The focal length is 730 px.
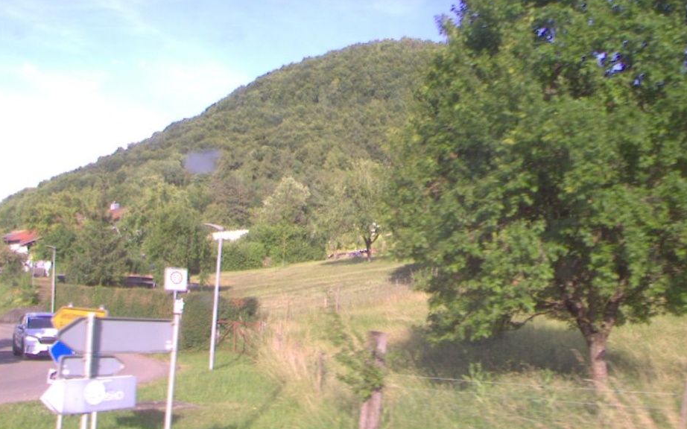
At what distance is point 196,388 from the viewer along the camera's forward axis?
16516 millimetres

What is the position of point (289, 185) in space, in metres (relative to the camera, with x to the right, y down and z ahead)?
(-5.71, -2.90, 80.48)

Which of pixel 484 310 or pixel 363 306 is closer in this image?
pixel 484 310

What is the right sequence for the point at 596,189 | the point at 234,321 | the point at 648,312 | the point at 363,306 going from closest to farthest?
1. the point at 596,189
2. the point at 648,312
3. the point at 234,321
4. the point at 363,306

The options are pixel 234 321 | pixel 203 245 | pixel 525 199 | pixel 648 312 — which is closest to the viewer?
pixel 525 199

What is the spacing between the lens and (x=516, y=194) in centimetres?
1021

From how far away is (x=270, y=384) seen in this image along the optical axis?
630 inches

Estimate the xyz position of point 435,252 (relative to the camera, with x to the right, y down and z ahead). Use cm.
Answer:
(139, 55, 1096)

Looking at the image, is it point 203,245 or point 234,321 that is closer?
point 234,321

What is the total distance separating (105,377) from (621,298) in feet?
25.7

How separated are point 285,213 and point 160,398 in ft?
217

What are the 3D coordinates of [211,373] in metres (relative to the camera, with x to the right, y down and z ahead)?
(-3.50, 4.10, 19.44)

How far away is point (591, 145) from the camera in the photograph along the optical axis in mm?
9182

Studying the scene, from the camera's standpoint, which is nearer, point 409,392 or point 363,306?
point 409,392

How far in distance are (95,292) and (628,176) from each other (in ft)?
112

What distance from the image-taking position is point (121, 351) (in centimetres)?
725

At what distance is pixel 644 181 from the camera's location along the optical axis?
32.1 ft

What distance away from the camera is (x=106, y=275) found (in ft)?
145

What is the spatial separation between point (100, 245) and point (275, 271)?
21.3 metres

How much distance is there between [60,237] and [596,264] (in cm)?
5354

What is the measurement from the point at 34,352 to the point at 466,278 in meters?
20.0

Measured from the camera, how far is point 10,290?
183 ft

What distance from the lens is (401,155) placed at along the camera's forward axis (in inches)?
515
